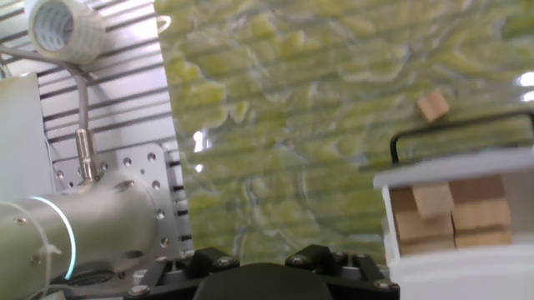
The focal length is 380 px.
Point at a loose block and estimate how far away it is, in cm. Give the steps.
Pixel: (433, 105)
Opposite edges: (426, 94), (440, 117)
Span in the image = sqrt((440 - 426)**2 + (117 - 94)**2) = 27 px
Physical span ~ 3.3 cm
Depth = focal length * physical span / span in the image = 380 * 3.3 / 27 = 46.4 cm
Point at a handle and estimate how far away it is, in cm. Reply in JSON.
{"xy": [461, 124], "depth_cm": 49.4}
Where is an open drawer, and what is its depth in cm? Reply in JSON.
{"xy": [454, 212], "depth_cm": 35.7}
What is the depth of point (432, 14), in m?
0.498
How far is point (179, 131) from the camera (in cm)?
60.2
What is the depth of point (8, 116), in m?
0.687
